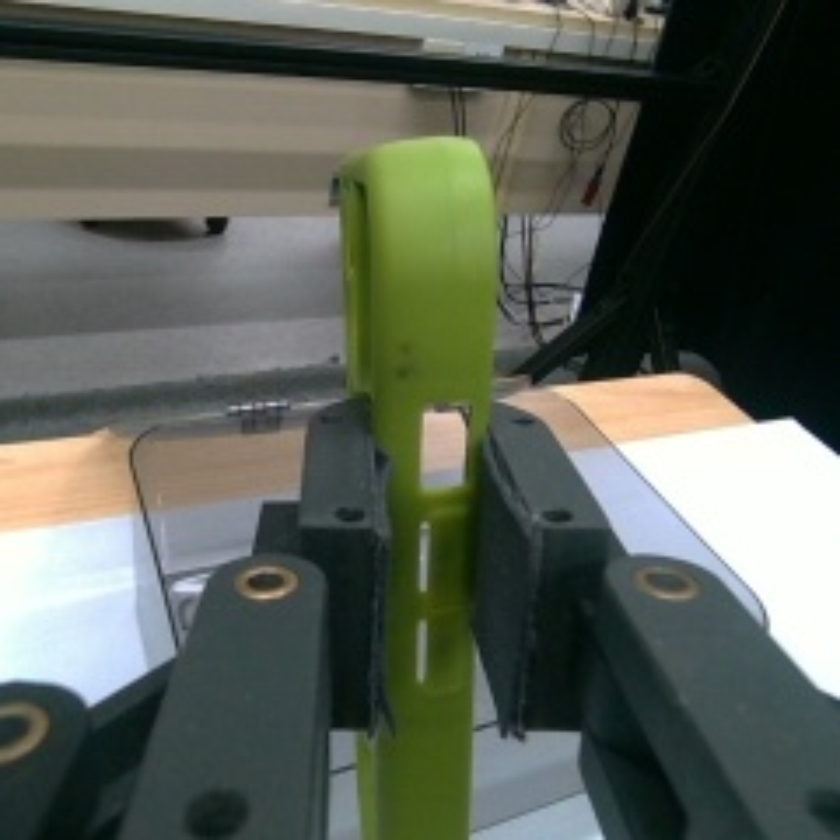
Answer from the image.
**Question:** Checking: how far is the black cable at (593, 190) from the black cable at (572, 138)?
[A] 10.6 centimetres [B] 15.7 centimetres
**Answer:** [B]

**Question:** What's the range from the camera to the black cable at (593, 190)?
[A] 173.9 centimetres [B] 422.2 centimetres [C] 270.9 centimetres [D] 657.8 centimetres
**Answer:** [A]

